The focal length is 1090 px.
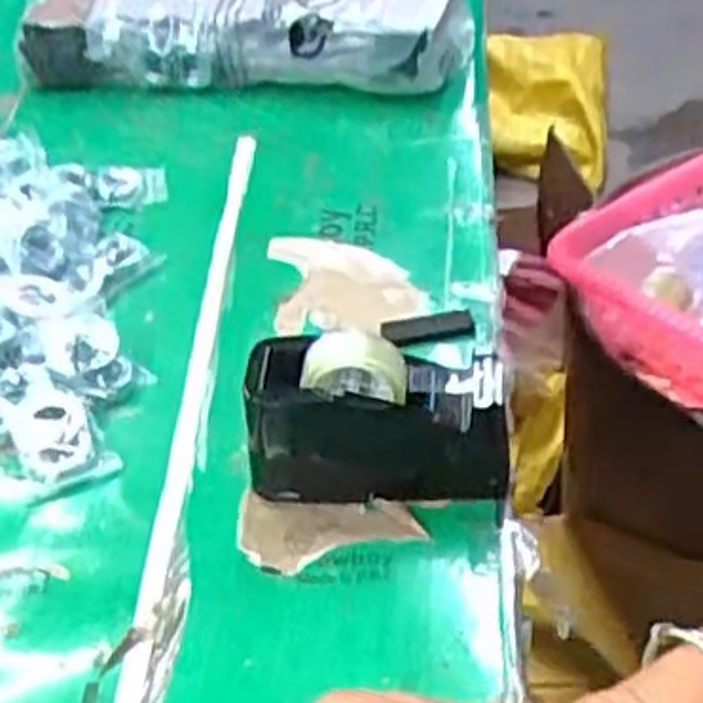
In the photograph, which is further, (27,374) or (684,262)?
(684,262)

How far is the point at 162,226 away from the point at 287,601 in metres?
0.27

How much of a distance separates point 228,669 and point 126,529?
3.50 inches

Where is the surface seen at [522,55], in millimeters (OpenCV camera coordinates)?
(243, -421, 1575)

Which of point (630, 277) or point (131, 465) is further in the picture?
point (630, 277)

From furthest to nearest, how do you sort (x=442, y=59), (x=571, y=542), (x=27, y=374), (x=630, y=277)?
(x=571, y=542) > (x=630, y=277) > (x=442, y=59) > (x=27, y=374)

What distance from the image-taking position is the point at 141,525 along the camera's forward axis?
1.590ft

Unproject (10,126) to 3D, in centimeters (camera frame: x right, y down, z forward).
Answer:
(-22.5, -14.8, 72.5)

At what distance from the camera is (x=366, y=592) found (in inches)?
17.88

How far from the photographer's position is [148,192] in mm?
667

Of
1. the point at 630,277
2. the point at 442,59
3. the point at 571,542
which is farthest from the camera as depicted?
the point at 571,542

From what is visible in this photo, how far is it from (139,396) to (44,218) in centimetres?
13.9

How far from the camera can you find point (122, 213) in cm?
65.1

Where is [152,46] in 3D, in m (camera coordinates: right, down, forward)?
(-0.134, -0.205, 0.744)

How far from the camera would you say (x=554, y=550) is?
0.89 meters

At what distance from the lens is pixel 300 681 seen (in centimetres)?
42.2

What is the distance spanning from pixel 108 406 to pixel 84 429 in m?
0.02

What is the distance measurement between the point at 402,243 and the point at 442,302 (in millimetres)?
53

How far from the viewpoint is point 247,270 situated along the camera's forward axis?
599 millimetres

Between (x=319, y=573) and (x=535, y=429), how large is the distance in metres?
0.60

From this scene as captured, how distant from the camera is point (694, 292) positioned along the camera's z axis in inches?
32.36

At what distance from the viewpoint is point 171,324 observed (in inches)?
22.96

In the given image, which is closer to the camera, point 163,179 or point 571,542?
point 163,179
